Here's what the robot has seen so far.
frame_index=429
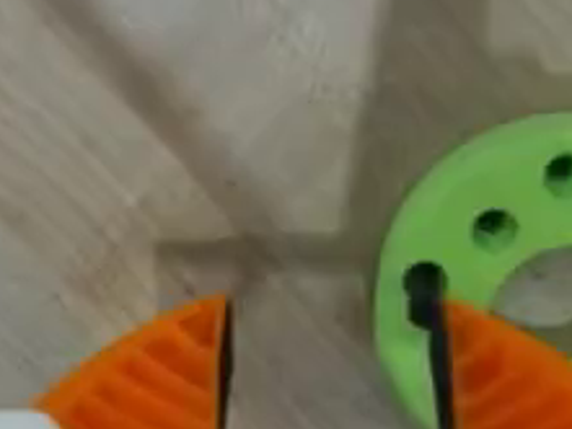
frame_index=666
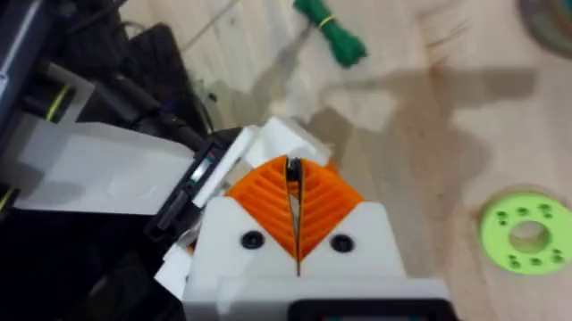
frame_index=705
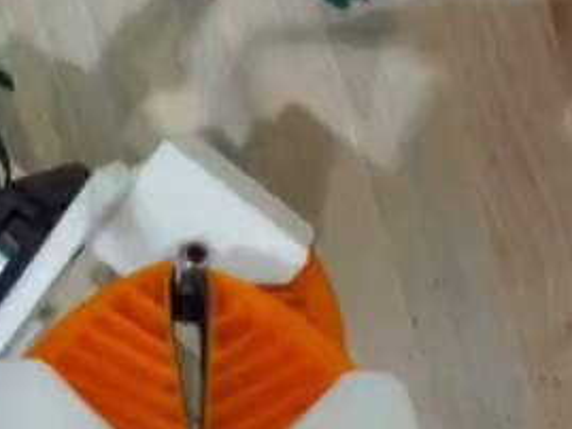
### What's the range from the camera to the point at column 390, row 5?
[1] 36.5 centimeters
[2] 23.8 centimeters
[1]

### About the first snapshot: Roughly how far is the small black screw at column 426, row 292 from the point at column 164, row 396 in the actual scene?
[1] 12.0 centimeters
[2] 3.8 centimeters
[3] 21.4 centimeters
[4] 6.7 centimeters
[4]

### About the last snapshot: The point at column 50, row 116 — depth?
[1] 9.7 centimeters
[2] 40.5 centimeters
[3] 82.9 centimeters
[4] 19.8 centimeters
[2]

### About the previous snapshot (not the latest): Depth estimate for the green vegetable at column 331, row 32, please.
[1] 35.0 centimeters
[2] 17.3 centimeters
[1]

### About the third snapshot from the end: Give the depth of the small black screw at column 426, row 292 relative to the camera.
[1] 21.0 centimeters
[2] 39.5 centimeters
[1]

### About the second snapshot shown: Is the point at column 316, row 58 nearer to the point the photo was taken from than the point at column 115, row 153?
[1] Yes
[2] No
[2]

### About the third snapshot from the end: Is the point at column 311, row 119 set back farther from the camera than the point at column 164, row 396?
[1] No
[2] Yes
[2]

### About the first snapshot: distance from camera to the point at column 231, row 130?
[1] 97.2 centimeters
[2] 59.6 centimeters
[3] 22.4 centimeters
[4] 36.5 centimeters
[3]

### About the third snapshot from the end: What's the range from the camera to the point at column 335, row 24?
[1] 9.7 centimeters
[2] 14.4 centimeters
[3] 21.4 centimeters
[3]

